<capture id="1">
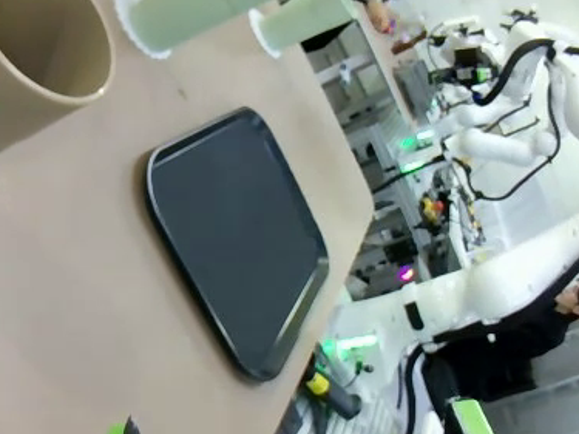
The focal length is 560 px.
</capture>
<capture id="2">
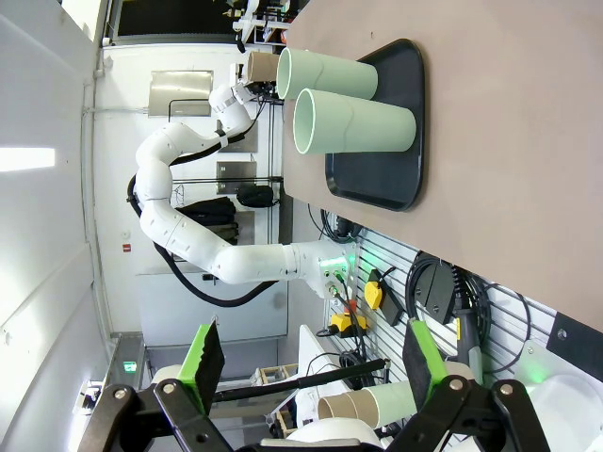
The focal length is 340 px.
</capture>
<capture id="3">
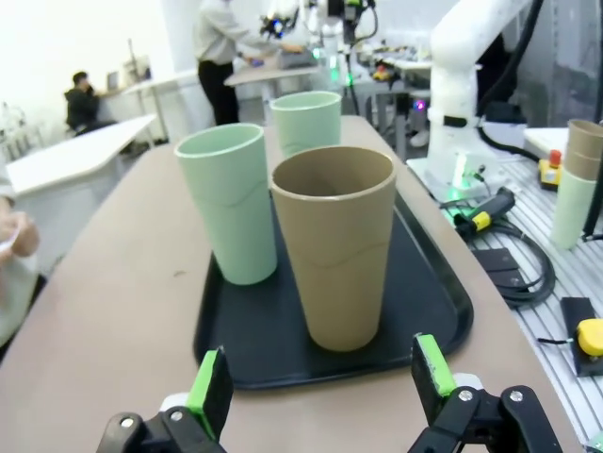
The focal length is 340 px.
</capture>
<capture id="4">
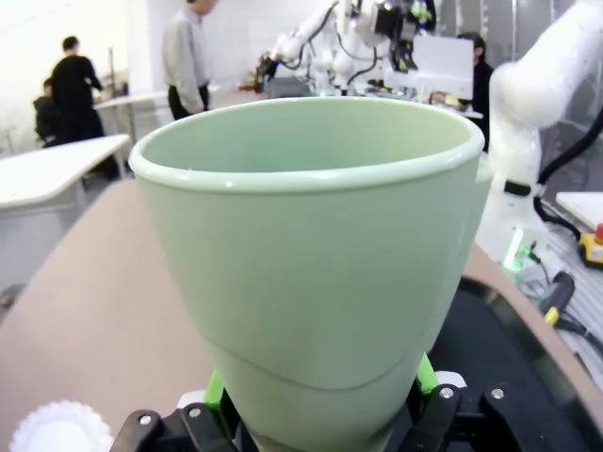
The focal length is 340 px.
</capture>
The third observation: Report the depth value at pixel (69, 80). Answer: 11.8 feet
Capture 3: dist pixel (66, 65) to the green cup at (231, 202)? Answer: 16.1 feet
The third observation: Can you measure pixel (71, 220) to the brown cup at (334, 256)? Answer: 4.9 feet
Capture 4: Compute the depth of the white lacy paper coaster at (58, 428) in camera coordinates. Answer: 0.6 feet
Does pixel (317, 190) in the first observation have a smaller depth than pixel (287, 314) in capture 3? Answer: No
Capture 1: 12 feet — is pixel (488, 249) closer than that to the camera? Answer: Yes
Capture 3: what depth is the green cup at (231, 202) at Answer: 1.0 feet
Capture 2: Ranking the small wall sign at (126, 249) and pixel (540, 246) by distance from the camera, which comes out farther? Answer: The small wall sign at (126, 249)
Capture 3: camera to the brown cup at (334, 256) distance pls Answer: 0.7 feet
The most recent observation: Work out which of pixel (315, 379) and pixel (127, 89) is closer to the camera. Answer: Pixel (315, 379)
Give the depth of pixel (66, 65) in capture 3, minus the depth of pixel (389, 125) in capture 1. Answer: 2.4 feet
